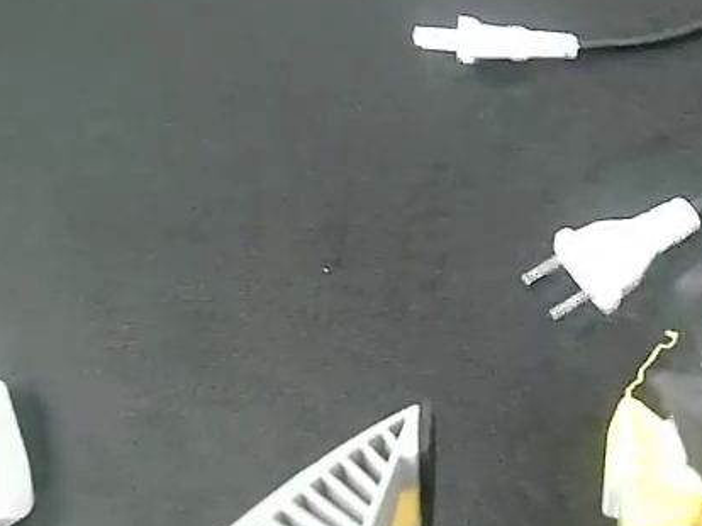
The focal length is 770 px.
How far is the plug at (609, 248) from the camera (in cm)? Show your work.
Physical size: about 2.2 cm
Edge pixels: (587, 225), (639, 280)
Apparent size = sqrt((639 - 587)^2 + (280 - 225)^2) = 76 px
Distance = focal length * physical size / apparent size = 770 * 2.2 / 76 = 22.3 cm
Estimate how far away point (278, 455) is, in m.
0.217
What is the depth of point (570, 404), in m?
0.209
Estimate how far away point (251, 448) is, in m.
0.220
